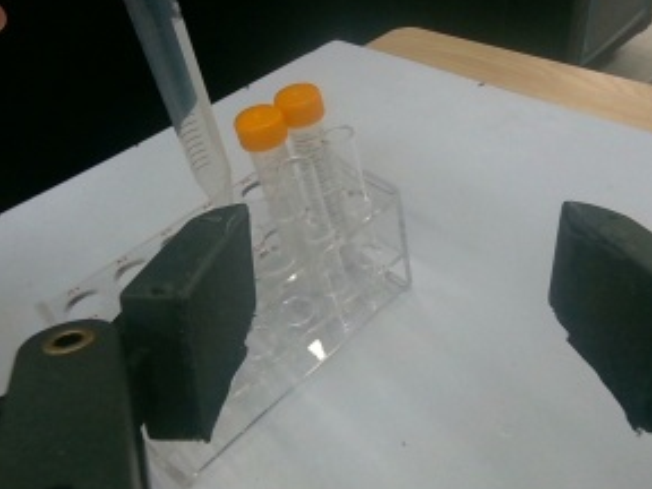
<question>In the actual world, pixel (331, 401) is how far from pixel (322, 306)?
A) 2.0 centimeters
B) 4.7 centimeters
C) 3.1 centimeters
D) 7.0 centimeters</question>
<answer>B)</answer>
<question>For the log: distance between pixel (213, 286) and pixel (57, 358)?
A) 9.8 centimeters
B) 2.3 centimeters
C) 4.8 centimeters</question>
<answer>B)</answer>
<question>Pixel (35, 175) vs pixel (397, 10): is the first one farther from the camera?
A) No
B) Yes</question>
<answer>A)</answer>
